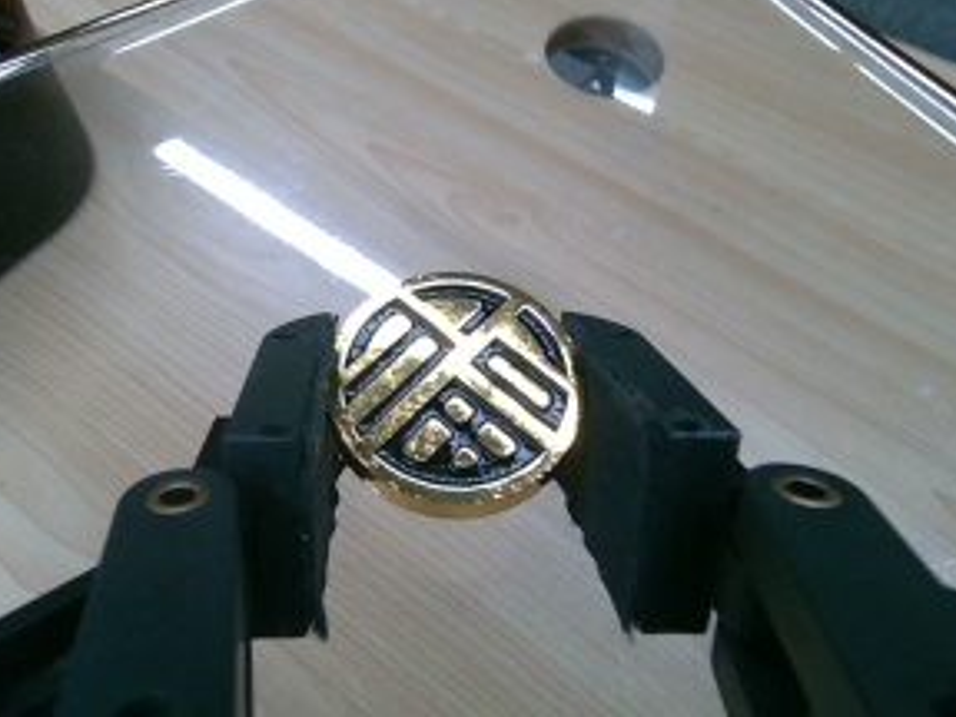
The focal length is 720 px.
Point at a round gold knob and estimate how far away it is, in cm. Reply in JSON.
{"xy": [456, 409], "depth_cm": 8.6}
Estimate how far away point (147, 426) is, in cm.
22.6
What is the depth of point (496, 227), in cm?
26.2
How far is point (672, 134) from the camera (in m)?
0.284
